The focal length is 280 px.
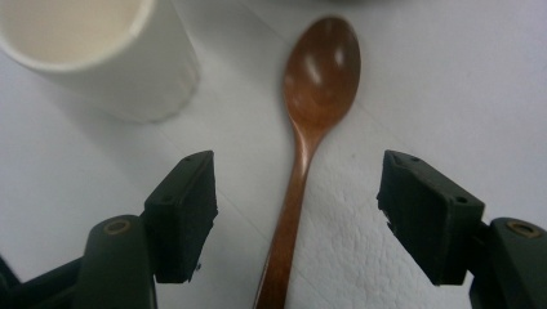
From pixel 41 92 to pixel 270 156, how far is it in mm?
145

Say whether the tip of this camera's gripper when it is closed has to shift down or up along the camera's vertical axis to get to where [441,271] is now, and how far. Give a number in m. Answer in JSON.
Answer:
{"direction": "down", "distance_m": 0.024}

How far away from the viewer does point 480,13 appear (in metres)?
0.175

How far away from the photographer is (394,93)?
0.167 metres

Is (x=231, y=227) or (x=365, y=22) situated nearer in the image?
(x=231, y=227)

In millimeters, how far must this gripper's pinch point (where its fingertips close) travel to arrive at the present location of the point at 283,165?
48

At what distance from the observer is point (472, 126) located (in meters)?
0.162

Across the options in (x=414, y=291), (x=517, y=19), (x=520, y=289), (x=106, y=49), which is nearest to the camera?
(x=520, y=289)

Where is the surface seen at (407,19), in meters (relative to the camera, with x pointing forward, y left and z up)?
(0.175, -0.084, 0.084)

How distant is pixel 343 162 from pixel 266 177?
0.147 feet

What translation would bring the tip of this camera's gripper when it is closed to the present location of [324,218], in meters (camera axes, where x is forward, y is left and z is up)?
(0.042, -0.019, -0.029)

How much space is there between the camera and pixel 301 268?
150 millimetres

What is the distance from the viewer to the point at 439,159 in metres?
0.159

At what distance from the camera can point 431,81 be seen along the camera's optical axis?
167mm

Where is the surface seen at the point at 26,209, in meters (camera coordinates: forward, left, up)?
(0.157, 0.139, -0.031)

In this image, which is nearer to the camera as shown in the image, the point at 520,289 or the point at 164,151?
the point at 520,289

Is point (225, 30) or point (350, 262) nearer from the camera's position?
point (350, 262)

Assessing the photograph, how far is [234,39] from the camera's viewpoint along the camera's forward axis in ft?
0.573

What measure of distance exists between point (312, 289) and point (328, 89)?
0.108m

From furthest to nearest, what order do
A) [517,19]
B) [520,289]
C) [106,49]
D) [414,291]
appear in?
[517,19] > [414,291] > [106,49] > [520,289]

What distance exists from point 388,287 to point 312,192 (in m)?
0.064

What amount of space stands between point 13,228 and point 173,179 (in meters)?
0.143

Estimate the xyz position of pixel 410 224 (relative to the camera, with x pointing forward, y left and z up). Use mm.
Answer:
(83, -41, -21)

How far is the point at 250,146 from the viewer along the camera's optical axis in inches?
6.38

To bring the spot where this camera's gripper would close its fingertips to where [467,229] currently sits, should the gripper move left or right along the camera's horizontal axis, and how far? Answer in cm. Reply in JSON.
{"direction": "right", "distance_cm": 3.9}

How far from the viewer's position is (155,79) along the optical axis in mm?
126

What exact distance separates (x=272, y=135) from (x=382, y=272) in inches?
3.76
